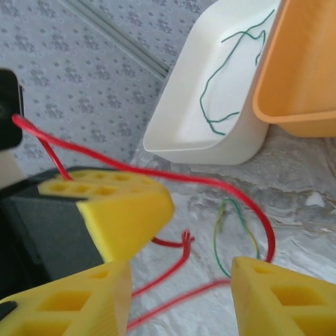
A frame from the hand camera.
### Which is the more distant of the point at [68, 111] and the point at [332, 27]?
the point at [68, 111]

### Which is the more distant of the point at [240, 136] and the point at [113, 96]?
the point at [113, 96]

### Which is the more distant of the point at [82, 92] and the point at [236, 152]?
the point at [82, 92]

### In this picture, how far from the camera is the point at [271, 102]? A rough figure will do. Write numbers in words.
fourteen inches

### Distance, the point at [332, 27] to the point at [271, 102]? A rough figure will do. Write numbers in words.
six inches

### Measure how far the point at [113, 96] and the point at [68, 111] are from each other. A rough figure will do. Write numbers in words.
six inches

